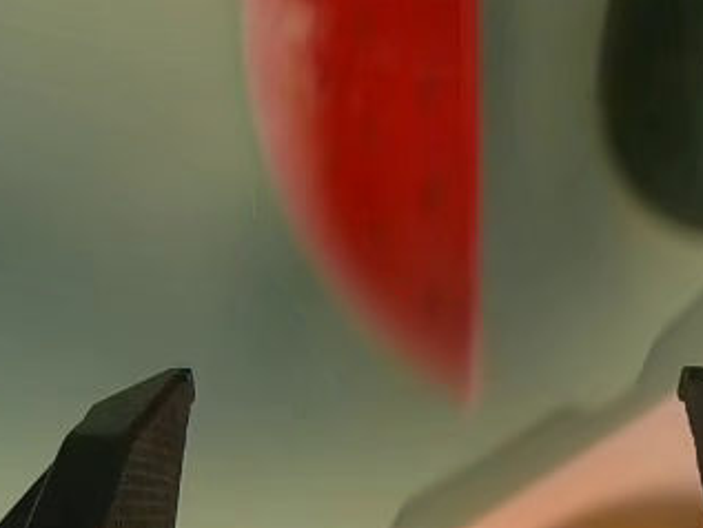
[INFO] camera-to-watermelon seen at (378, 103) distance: 0.217m.
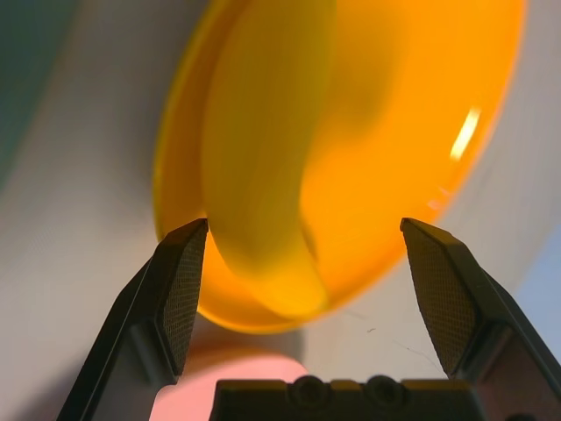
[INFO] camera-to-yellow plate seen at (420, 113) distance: 0.202m.
